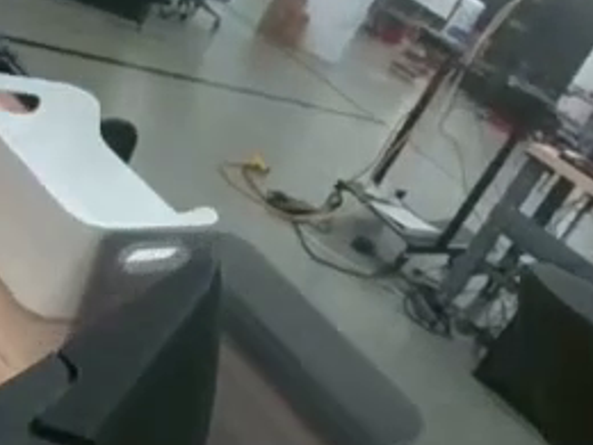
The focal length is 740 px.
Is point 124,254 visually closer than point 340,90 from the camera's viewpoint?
Yes

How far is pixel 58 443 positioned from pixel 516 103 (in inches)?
138.49

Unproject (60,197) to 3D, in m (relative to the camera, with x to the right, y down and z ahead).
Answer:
(-0.148, -0.016, 0.466)

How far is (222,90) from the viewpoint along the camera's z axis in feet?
14.982

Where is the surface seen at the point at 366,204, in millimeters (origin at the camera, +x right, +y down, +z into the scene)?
(354, -99, 3798)

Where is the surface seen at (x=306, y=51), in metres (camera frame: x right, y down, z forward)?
(0.071, -1.189, 5.080)

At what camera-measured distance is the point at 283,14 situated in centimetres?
512.6

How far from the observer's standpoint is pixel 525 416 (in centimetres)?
296.3

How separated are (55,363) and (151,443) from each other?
1.2cm

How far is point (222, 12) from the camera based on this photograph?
5237 millimetres

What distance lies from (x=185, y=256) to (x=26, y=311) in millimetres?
113

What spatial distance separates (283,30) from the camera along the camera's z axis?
5154 mm

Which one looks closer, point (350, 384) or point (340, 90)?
point (350, 384)

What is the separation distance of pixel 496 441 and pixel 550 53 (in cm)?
170.2

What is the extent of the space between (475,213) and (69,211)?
11.247 feet

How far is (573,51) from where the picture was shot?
3.225m

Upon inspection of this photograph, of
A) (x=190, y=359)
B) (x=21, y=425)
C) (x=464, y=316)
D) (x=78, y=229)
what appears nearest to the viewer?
(x=21, y=425)

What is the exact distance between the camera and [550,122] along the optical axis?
330.4cm

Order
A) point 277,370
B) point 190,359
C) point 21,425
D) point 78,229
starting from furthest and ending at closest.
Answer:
point 277,370 > point 78,229 > point 190,359 > point 21,425

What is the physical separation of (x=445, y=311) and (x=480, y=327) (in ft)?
0.545

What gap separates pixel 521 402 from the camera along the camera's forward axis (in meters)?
2.974

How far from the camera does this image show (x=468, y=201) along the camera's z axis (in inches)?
145.41

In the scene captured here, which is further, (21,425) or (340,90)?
(340,90)
